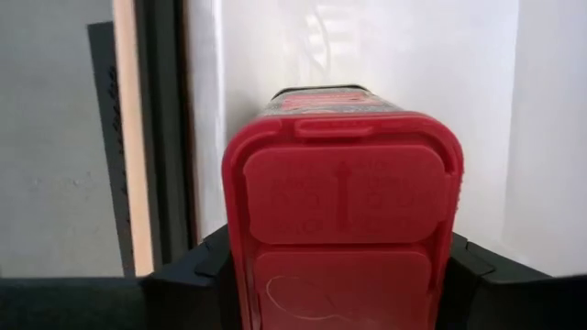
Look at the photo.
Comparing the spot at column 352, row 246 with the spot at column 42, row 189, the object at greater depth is the spot at column 42, row 189.
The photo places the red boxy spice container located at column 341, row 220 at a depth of 57 mm.
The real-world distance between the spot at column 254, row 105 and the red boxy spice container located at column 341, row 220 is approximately 128 mm.
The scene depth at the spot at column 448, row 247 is 61 mm.
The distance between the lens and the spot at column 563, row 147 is 157 mm.
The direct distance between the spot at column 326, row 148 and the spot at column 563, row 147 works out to 173 mm.
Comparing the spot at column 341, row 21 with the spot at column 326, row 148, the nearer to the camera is the spot at column 326, row 148.
